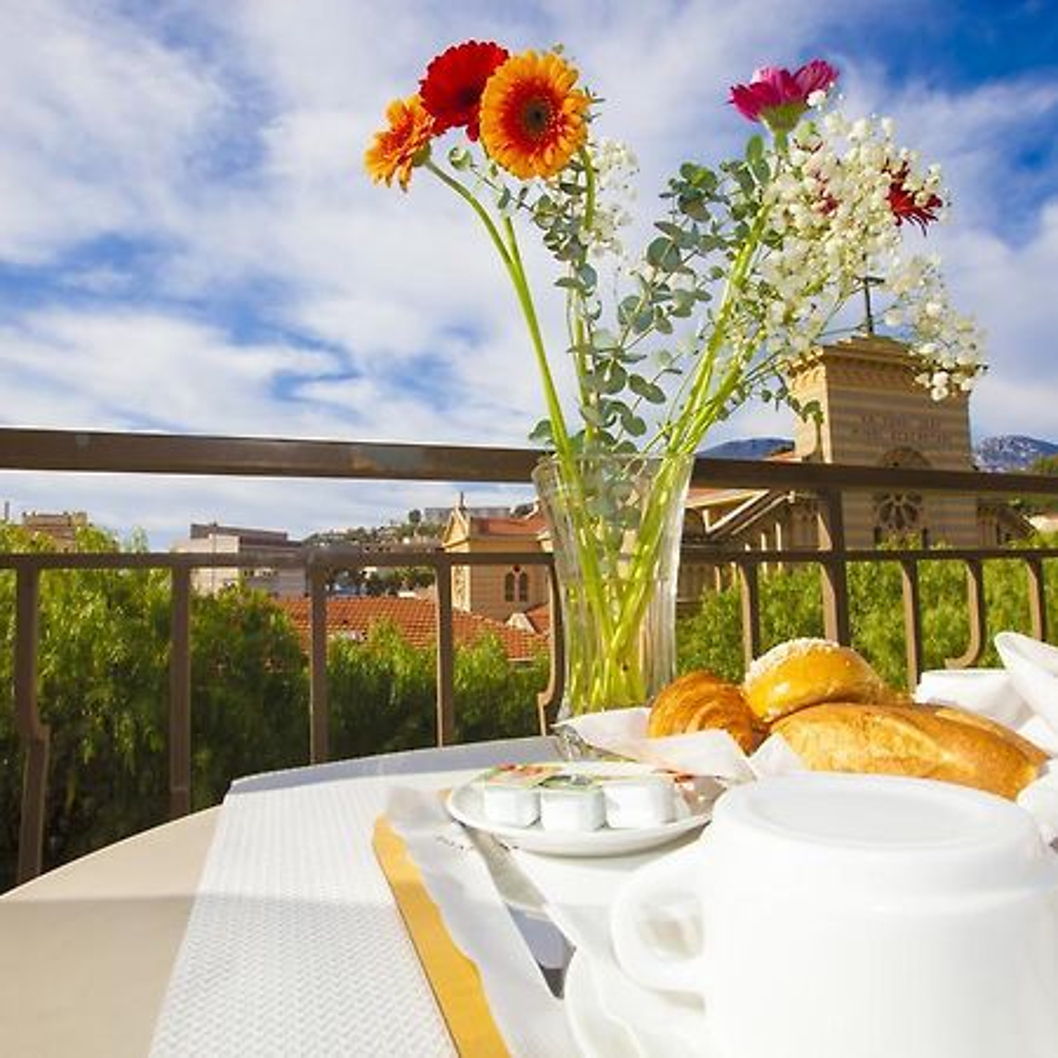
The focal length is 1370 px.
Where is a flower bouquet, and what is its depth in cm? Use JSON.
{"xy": [671, 304], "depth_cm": 102.4}
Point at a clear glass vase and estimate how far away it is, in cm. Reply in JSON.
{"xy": [614, 572], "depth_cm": 96.8}
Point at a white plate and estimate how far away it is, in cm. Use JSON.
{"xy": [586, 838], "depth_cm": 68.0}
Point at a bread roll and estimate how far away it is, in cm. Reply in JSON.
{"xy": [913, 744], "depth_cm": 71.7}
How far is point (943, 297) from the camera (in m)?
1.013
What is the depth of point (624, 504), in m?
0.967
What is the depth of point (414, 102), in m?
0.972
